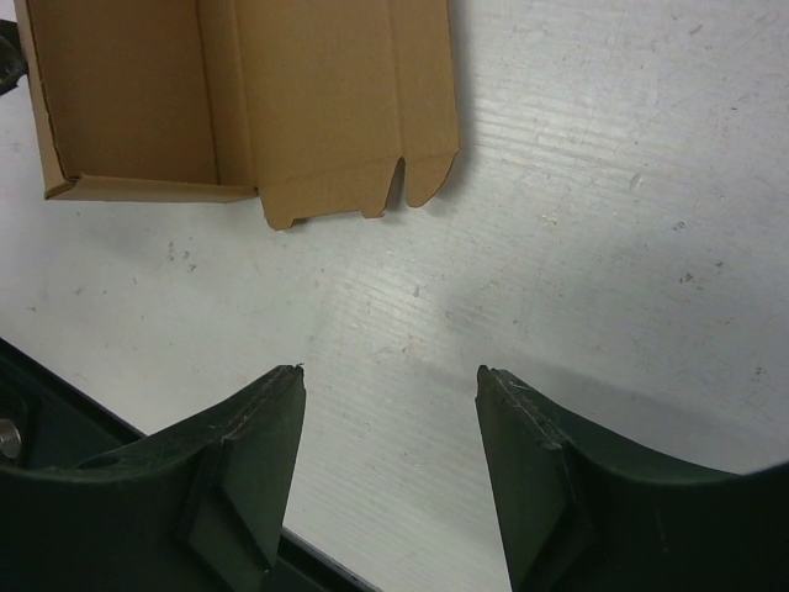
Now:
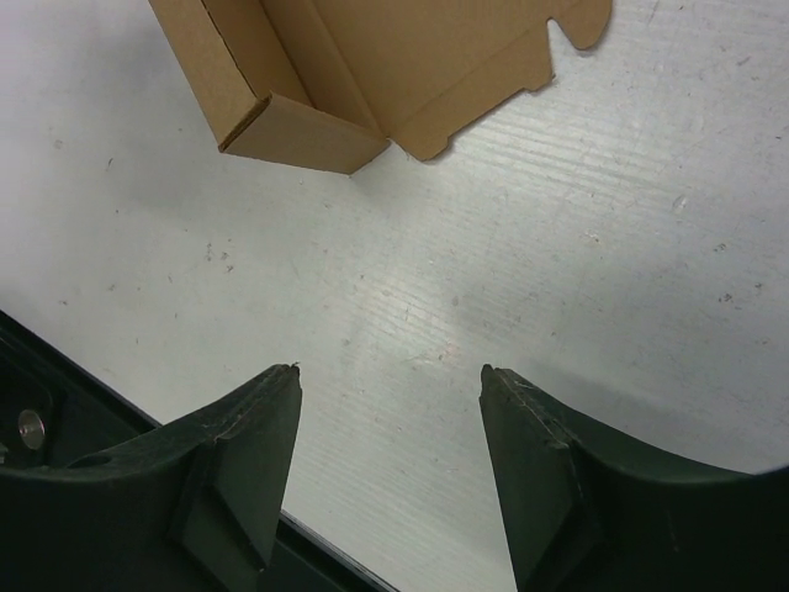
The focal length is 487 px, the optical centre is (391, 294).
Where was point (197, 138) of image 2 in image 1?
hidden
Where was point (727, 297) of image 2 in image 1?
[689, 277]
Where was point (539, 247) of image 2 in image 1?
[497, 233]
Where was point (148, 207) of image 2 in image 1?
[109, 208]
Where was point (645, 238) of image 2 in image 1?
[603, 219]
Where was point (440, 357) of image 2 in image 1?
[404, 349]
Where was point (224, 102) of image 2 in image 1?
moved
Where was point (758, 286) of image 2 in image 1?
[719, 265]
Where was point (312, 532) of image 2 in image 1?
[288, 531]
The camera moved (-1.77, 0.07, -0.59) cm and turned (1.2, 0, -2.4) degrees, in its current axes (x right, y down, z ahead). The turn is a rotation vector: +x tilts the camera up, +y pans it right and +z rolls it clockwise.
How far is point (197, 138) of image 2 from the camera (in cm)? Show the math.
Same point in image 1: hidden, so can't triangulate
Depth ≈ 26.9 cm
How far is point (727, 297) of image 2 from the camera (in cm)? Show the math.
Same point in image 1: (689, 277)
Lens distortion: small
Without the rotation = (689, 277) rotated by (-1.2, 0, 2.4) degrees = (689, 300)
Parallax in x = 689 − 727 = -38 px
Pixels from centre = 689 − 391 = 298 px
Depth = (focal length × move right − pixels from centre × move ahead) / parallax = (487 × (-1.77) − 298 × (-0.59)) / (-38) = (-861.99 − (-175.82)) / (-38) = -686.17 / (-38) = 18.1 cm
